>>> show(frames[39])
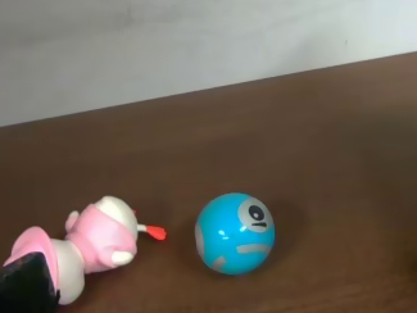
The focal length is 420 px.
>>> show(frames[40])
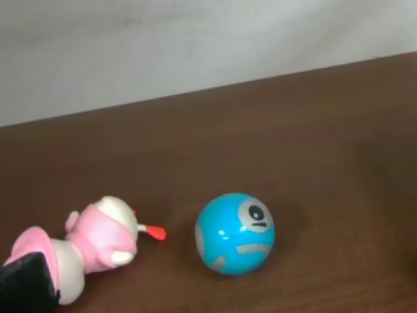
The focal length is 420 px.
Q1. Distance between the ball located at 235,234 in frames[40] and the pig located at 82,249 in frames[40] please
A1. The direct distance between the ball located at 235,234 in frames[40] and the pig located at 82,249 in frames[40] works out to 12.6 centimetres.

